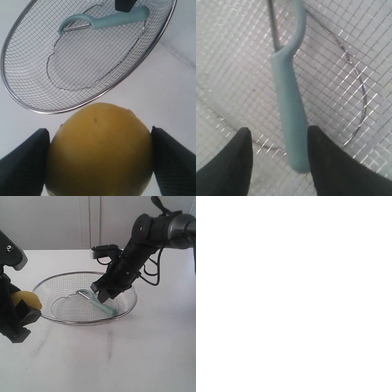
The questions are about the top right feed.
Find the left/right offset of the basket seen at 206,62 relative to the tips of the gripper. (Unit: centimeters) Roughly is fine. That's 7 cm to the left.
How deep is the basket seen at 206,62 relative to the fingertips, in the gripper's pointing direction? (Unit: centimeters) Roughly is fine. 9 cm from the fingertips.
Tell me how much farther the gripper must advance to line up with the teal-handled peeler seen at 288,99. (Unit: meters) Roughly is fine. Something like 0.04 m.
